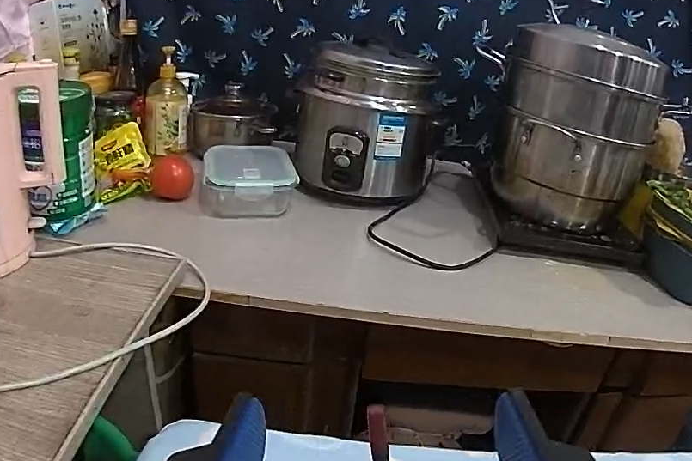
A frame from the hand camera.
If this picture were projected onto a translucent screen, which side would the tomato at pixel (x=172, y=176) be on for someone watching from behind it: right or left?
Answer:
Right.
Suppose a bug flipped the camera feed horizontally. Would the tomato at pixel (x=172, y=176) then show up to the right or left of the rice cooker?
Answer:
Right.
